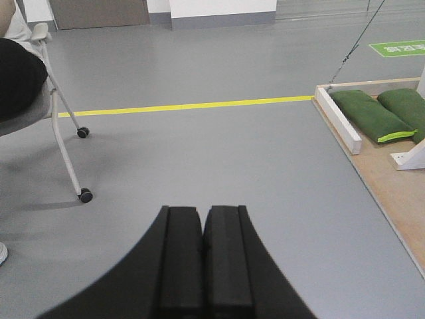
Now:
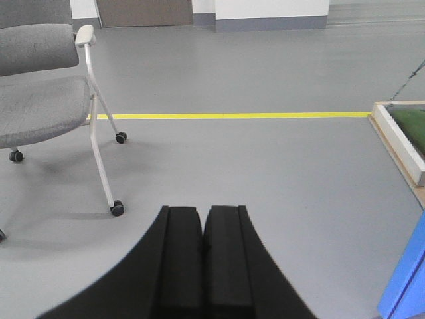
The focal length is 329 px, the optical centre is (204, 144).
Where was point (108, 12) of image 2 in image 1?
[63, 15]
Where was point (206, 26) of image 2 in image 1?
[162, 25]
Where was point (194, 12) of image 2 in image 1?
[150, 12]
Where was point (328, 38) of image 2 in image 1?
[277, 32]
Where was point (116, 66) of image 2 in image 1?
[75, 67]
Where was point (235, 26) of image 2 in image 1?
[190, 24]
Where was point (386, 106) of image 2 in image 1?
[326, 88]
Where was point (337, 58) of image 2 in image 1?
[285, 50]
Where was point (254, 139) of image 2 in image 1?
[211, 125]
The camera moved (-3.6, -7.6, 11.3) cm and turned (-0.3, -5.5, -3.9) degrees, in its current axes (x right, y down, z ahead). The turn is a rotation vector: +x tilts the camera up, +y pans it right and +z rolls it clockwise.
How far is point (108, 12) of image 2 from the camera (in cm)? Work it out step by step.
Same point in image 1: (63, 15)
Lens distortion: small
Corrected for the turn = (63, 15) rotated by (0.3, 5.5, 3.9) degrees = (107, 9)
Parallax in y = 9 − 12 = -3 px, too small to triangulate
Depth ≈ 338.4 cm
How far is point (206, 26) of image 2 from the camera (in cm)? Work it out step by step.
Same point in image 1: (162, 25)
Lens distortion: small
Corrected for the turn = (162, 25) rotated by (0.3, 5.5, 3.9) degrees = (202, 22)
Parallax in x = 202 − 206 = -4 px, too small to triangulate
Depth ≈ 326.5 cm
